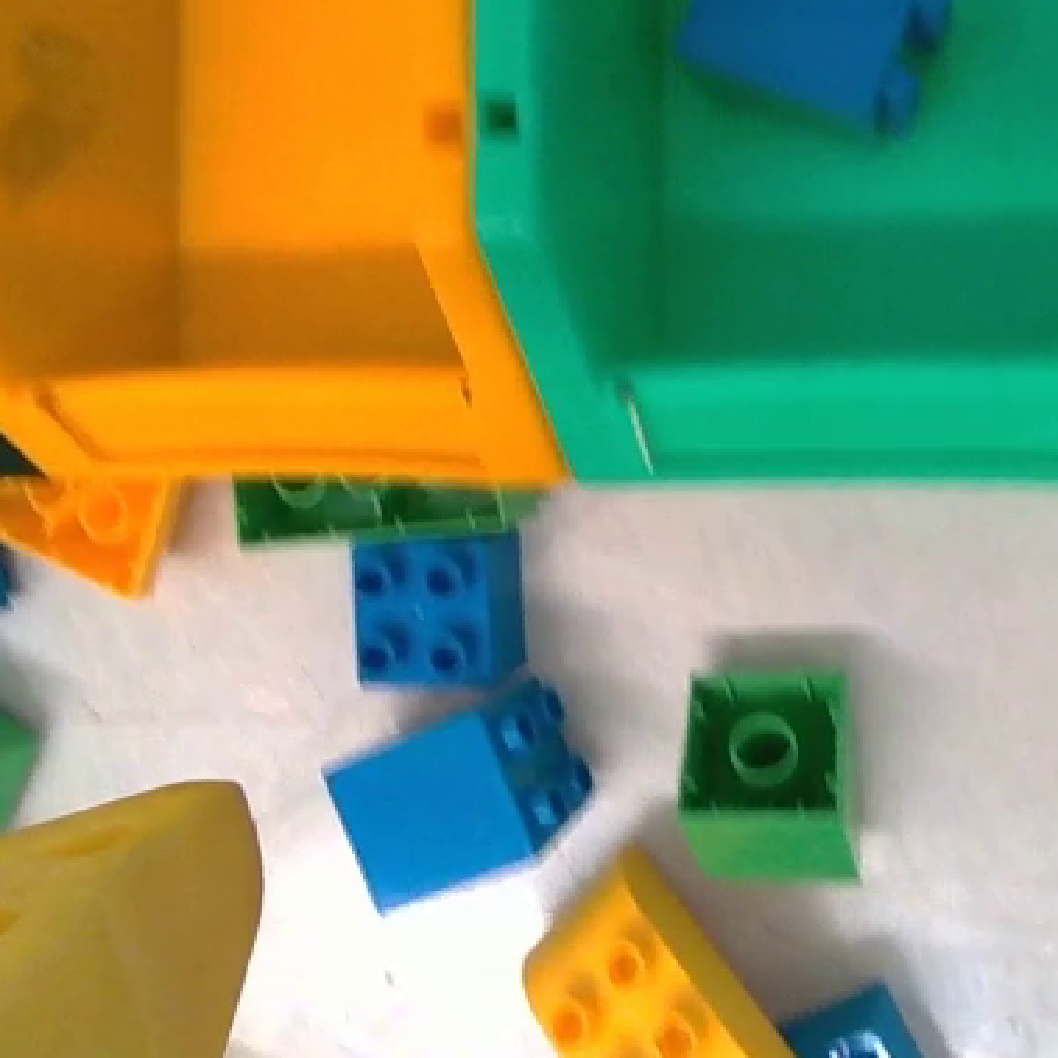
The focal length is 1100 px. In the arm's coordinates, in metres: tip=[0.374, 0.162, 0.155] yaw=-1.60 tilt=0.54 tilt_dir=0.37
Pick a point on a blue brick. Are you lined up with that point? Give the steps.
Blue brick: at (816, 1)
Spot straight below the gripper: (830, 618)
Offset right in the picture ≈ 0.003 m
Offset up in the picture ≈ 0.113 m
Picture right, in the arm's axes = (cos(yaw), sin(yaw)) = (cos(-1.60), sin(-1.60)) = (-0.029, -1.000)
Picture up, in the arm's axes = (-sin(yaw), cos(yaw)) = (1.000, -0.029)
Move = offset right * picture right + offset up * picture up = 0.003 * (-0.029, -1.000) + 0.113 * (1.000, -0.029) = (0.113, -0.006) m
Goal = tip + move = (0.374, 0.162) + (0.113, -0.006) = (0.487, 0.156) m
Length of the move = sqrt(0.113^2 + (-0.006)^2) = 0.113 m
Lined up (within 0.02 m)? 0.113 >= 0.02, so no
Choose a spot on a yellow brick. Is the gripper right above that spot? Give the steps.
Yellow brick: at (640, 1006)
Spot straight below the gripper: (830, 618)
Offset right in the picture ≈ -0.035 m
Offset up in the picture ≈ -0.071 m
Picture right, in the arm's axes = (cos(yaw), sin(yaw)) = (cos(-1.60), sin(-1.60)) = (-0.029, -1.000)
Picture up, in the arm's axes = (-sin(yaw), cos(yaw)) = (1.000, -0.029)
Move = offset right * picture right + offset up * picture up = -0.035 * (-0.029, -1.000) + (-0.071) * (1.000, -0.029) = (-0.070, 0.037) m
Goal = tip + move = (0.374, 0.162) + (-0.070, 0.037) = (0.304, 0.199) m
Length of the move = sqrt((-0.070)^2 + 0.037^2) = 0.079 m
Lined up (within 0.02 m)? 0.079 >= 0.02, so no
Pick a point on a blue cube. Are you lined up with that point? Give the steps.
Blue cube: at (436, 601)
Spot straight below the gripper: (830, 618)
Offset right in the picture ≈ -0.081 m
Offset up in the picture ≈ 0.005 m
Picture right, in the arm's axes = (cos(yaw), sin(yaw)) = (cos(-1.60), sin(-1.60)) = (-0.029, -1.000)
Picture up, in the arm's axes = (-sin(yaw), cos(yaw)) = (1.000, -0.029)
Move = offset right * picture right + offset up * picture up = -0.081 * (-0.029, -1.000) + 0.005 * (1.000, -0.029) = (0.007, 0.081) m
Goal = tip + move = (0.374, 0.162) + (0.007, 0.081) = (0.381, 0.243) m
Length of the move = sqrt(0.007^2 + 0.081^2) = 0.081 m
Lined up (within 0.02 m)? 0.081 >= 0.02, so no
